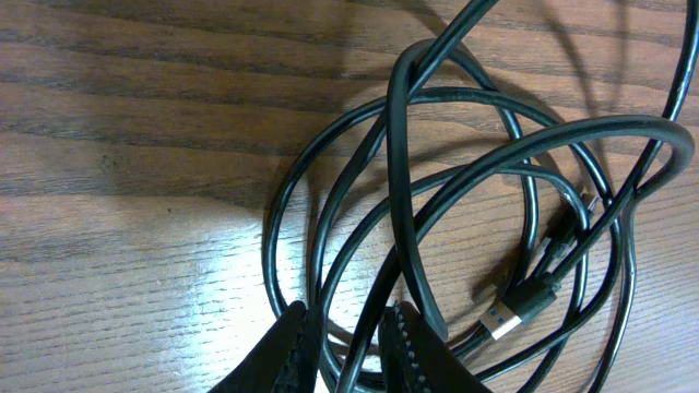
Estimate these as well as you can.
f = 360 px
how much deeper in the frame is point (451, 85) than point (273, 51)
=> Depth difference is 2.0 cm.
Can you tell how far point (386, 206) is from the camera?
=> 12.5 cm, roughly.
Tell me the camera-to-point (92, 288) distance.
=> 10.8 cm.
